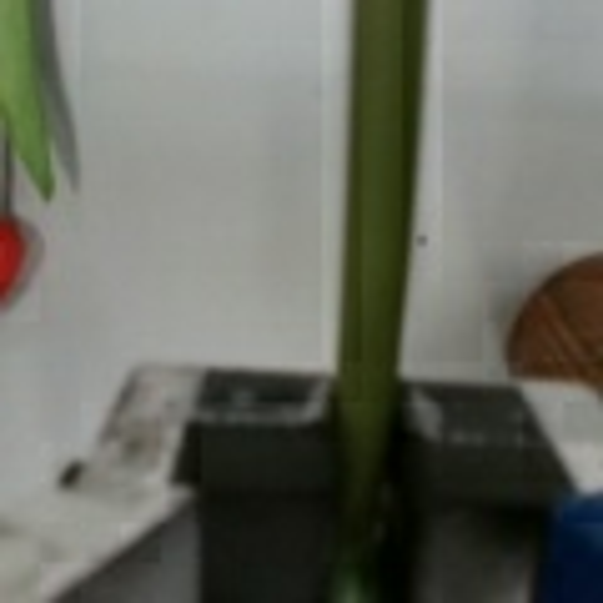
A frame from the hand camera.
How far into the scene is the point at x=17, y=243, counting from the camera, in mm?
I'd say 297 mm.
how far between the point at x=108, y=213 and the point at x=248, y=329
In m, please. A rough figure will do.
Looks like 0.07 m.
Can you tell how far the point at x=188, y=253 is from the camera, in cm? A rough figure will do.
Maybe 31 cm.
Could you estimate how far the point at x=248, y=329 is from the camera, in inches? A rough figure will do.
It's 13 in away.
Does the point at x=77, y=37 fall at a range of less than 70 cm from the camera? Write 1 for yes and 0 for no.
1
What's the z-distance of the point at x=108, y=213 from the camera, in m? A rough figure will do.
Its depth is about 0.31 m.
